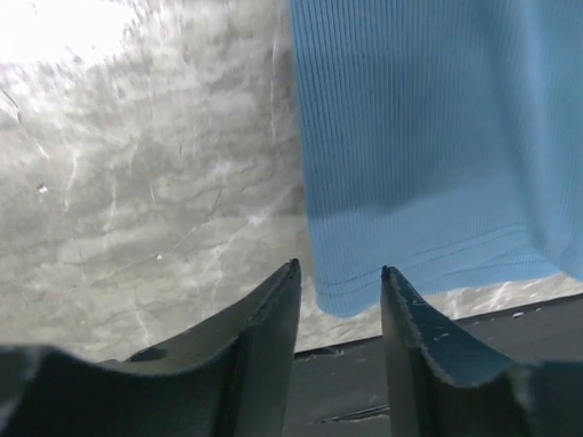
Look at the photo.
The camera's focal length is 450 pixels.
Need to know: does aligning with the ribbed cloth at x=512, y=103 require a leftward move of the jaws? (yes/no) No.
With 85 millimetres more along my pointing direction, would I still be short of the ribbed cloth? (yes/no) No.
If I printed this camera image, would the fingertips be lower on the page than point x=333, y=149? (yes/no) Yes.
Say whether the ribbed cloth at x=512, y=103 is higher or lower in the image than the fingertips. Higher.
